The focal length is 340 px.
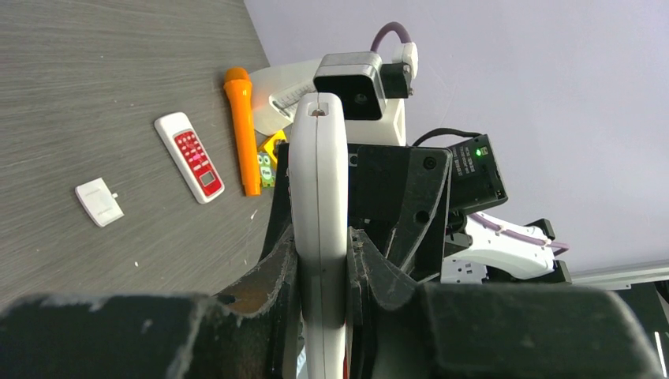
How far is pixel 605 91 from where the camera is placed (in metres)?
0.66

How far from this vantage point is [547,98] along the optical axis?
695 millimetres

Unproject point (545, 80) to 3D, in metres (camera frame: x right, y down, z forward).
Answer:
(0.429, -0.222, 0.687)

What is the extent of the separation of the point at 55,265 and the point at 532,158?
830 millimetres

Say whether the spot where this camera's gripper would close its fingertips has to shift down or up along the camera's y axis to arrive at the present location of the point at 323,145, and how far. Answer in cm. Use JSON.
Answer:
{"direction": "up", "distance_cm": 3.1}

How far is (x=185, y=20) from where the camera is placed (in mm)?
578

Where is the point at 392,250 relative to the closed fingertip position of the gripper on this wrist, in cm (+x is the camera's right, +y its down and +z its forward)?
(3.5, 1.5, 3.6)

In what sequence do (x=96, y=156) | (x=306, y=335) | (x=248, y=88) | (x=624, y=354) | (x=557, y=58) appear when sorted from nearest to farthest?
(x=624, y=354) < (x=306, y=335) < (x=96, y=156) < (x=248, y=88) < (x=557, y=58)

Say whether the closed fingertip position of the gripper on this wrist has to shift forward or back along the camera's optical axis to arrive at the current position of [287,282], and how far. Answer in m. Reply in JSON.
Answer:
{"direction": "back", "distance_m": 0.059}

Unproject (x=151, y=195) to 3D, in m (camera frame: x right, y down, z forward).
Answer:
(-0.235, 0.007, 0.434)

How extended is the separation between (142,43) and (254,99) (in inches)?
7.95

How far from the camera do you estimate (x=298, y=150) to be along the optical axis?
0.317 ft

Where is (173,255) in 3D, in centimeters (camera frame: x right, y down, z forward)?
(-21.0, 8.5, 44.0)

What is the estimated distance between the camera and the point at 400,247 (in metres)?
0.19

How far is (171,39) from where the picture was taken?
21.21 inches

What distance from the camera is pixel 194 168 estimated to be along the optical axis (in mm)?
490

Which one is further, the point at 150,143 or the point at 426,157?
the point at 150,143

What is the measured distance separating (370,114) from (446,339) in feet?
0.67

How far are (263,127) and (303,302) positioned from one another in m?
0.59

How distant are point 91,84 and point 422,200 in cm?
42.0

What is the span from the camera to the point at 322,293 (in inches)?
4.45

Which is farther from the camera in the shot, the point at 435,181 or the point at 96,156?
the point at 96,156

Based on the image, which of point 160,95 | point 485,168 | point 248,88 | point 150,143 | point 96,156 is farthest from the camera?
point 248,88

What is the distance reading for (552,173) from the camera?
73.9 centimetres

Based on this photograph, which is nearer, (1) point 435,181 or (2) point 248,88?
(1) point 435,181

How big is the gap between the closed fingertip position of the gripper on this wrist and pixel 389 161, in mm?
85

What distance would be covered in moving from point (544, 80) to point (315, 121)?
29.75 inches
